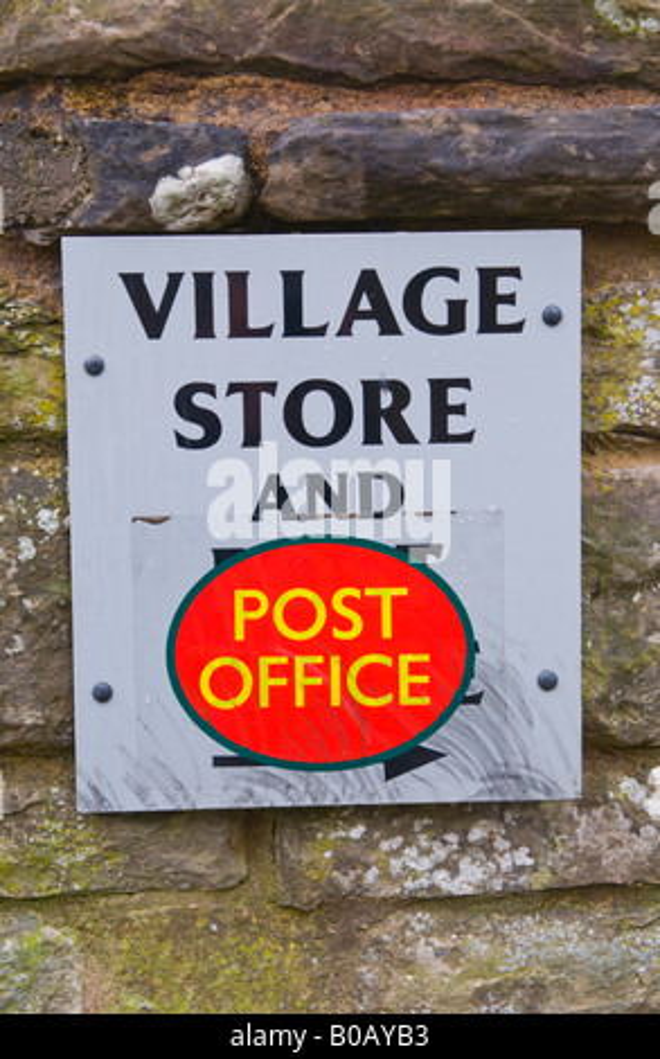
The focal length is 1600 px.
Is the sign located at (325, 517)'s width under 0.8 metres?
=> yes
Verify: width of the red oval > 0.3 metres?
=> no
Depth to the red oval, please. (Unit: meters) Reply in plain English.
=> Looking through the camera, the red oval is about 1.26 metres away.
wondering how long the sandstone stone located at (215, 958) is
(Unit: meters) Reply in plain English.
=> Lengthwise, the sandstone stone located at (215, 958) comes in at around 0.21 metres.
